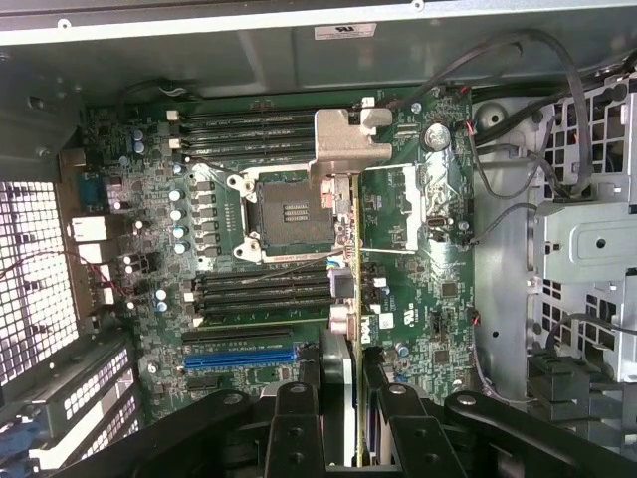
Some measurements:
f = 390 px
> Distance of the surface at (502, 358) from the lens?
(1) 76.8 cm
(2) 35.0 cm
(2)
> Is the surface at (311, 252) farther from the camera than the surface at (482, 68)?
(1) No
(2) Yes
(2)
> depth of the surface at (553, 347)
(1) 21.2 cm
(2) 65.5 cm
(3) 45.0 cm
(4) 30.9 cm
(4)
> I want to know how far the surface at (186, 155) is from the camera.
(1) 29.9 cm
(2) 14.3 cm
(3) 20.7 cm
(1)
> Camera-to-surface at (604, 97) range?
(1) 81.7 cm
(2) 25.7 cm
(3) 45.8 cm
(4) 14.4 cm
(2)
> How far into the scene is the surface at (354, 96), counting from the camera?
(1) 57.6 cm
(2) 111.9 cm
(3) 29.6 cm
(3)
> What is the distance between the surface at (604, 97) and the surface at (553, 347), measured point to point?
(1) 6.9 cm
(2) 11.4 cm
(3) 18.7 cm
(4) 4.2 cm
(3)
